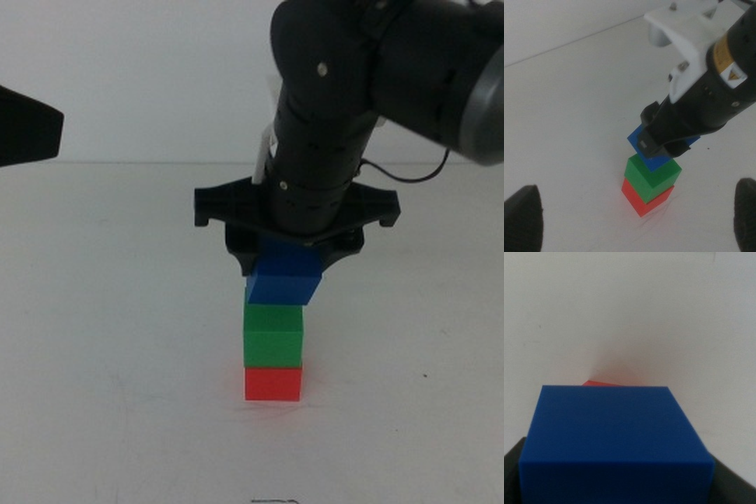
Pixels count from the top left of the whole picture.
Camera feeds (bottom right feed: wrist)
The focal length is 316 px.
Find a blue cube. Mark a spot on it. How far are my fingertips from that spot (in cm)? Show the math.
Where the fingertips would meet: pixel (607, 461), depth ~ 11.9 cm
Blue cube: pixel (614, 437), depth ~ 11.3 cm
Ahead = object depth - fingertip depth = 11.3 - 11.9 = -0.6 cm
Right of the fingertips ~ 0.2 cm
Down from the fingertips ~ -1.0 cm
Distance = sqrt(ahead**2 + right**2 + down**2) = sqrt((-0.6)**2 + 0.2**2 + (-1.0)**2) = 1.2 cm
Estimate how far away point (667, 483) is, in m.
0.10
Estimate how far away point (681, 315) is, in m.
0.24
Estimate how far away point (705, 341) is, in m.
0.24
